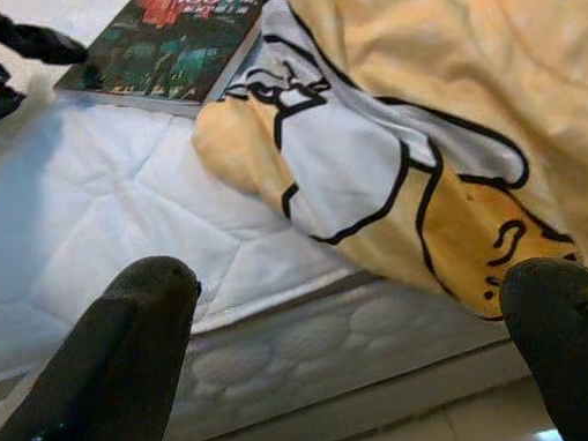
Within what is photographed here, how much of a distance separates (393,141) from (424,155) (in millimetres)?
23

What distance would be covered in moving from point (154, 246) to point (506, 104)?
256mm

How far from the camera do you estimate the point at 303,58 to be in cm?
34.9

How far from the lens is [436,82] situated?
30.3cm

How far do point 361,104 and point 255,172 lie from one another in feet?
0.280

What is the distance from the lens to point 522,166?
0.302 metres

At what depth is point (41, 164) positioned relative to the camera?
1.209ft

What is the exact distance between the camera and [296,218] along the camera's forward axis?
32.3 cm

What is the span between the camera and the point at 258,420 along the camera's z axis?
20.38 inches

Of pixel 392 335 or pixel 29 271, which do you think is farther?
pixel 392 335

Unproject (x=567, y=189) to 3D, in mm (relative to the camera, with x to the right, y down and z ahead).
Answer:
(188, -21, 311)

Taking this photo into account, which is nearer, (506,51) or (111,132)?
(506,51)

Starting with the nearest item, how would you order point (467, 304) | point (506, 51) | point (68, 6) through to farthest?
point (506, 51)
point (467, 304)
point (68, 6)

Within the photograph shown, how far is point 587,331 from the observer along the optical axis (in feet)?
0.228

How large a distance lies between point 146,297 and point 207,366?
13.10 inches

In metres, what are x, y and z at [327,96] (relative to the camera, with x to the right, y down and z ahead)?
(0.024, -0.087, 0.332)

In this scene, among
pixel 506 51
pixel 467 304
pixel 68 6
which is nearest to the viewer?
pixel 506 51

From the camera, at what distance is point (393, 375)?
51.9 cm

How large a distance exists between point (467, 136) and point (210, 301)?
210mm

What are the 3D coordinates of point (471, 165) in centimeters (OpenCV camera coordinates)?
(12.1, -3.7, 31.3)

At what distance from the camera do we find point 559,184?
310 mm

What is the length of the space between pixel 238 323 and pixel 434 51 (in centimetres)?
23.3

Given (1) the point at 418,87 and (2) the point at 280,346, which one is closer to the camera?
(1) the point at 418,87
